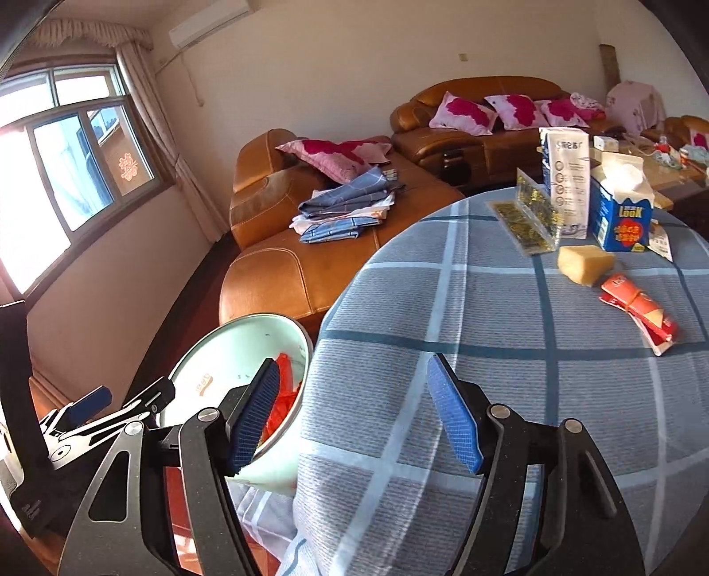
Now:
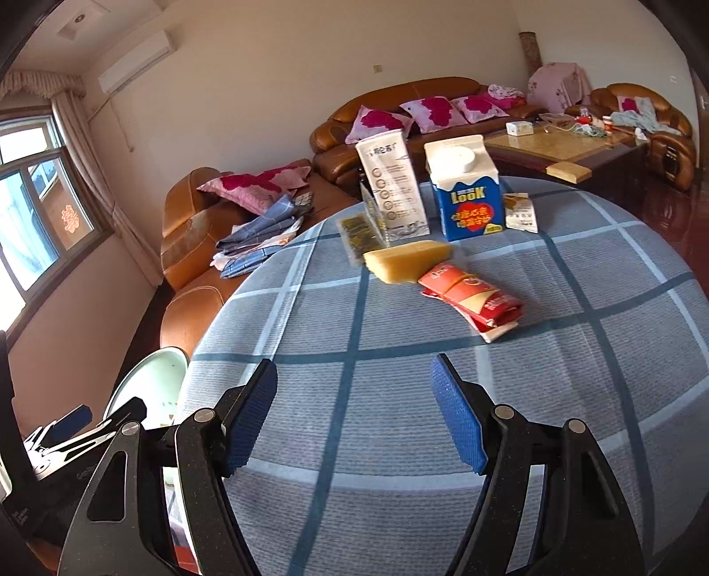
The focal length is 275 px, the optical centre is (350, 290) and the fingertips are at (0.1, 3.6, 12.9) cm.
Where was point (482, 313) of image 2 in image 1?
[663, 328]
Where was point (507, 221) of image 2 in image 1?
[650, 244]
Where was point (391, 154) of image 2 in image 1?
[576, 152]
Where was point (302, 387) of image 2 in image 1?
[505, 386]
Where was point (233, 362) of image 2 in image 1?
[399, 347]
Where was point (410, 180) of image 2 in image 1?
[585, 182]
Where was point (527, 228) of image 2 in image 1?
[665, 255]
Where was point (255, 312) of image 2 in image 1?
[414, 288]
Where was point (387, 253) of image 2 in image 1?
[582, 253]
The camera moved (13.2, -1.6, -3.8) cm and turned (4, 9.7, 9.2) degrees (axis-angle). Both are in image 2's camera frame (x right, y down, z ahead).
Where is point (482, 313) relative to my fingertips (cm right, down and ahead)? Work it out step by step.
Match in image 1: (663, 328)
Lens distortion: too large to triangulate
Estimated depth ≈ 17.7 cm
Right of the camera ≈ 9.3 cm
Down from the camera ≈ 1.6 cm
Offset = (right, down, depth) - fingertips = (9.3, 1.6, 17.7) - (0.1, 3.6, 12.9) = (9.2, -2.0, 4.8) cm
If I closed now, would that point be between the fingertips? no
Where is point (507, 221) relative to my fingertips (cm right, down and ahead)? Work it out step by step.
Match in image 1: (650, 244)
Lens distortion: too large to triangulate
Estimated depth ≈ 26.7 cm
Right of the camera ≈ 17.7 cm
Down from the camera ≈ -7.8 cm
Offset = (right, down, depth) - fingertips = (17.7, -7.8, 26.7) - (0.1, 3.6, 12.9) = (17.6, -11.4, 13.8) cm
If I closed now, would that point be between the fingertips? no
